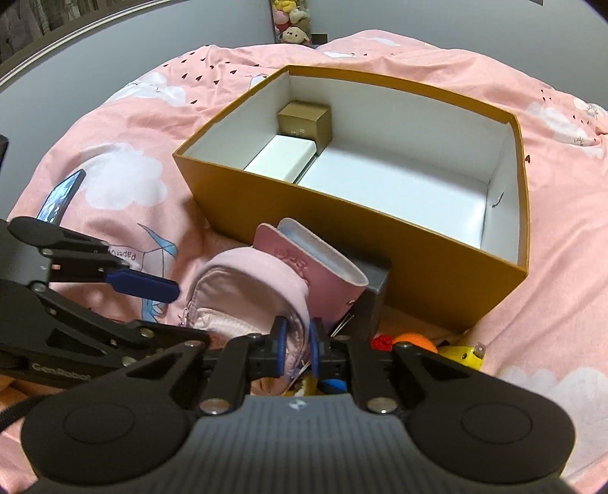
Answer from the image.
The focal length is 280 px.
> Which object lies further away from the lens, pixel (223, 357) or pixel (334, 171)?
pixel (334, 171)
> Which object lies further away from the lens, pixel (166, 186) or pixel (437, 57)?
pixel (437, 57)
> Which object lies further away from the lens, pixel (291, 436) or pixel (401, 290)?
pixel (401, 290)
